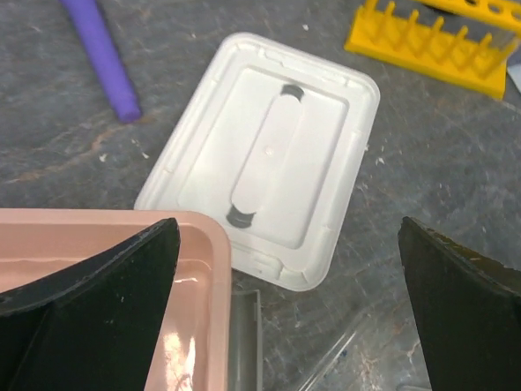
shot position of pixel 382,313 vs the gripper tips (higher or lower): lower
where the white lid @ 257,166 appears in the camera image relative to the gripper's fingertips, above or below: above
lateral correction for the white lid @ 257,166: left
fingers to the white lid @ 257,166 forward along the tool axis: 22.1 cm
